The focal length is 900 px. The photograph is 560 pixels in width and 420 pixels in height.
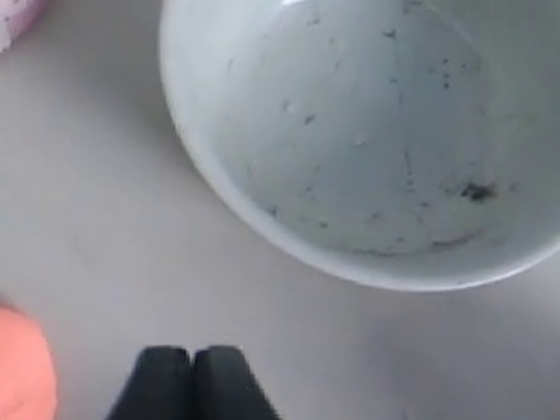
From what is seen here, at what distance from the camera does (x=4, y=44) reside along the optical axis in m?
0.274

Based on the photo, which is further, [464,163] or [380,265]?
[464,163]

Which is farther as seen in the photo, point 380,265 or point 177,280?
point 177,280

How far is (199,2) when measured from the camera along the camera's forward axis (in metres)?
0.252

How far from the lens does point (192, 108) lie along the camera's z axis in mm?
236

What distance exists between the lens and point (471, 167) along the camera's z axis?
0.285m

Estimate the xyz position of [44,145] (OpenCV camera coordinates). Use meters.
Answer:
(-0.074, -0.020, 0.277)

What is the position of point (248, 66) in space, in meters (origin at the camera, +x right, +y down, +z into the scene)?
(-0.010, -0.046, 0.285)

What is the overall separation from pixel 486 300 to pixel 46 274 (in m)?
0.135

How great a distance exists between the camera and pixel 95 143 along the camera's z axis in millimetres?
280

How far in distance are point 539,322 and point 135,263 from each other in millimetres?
124

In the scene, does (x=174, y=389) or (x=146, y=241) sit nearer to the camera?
(x=174, y=389)

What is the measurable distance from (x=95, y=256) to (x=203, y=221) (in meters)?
0.035

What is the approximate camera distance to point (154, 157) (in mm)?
282

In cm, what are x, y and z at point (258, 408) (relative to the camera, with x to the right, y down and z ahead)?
(-0.2, 2.1, 9.9)

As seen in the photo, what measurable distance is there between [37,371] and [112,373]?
0.024 meters

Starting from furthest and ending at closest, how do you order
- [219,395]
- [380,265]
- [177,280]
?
[177,280]
[380,265]
[219,395]

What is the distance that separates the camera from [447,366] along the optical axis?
280 millimetres

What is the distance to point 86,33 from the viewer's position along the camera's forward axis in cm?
28.9

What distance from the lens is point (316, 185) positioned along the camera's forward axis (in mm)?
280

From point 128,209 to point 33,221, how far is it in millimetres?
29

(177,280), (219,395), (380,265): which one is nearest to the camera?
(219,395)

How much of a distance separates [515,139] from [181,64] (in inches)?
4.23
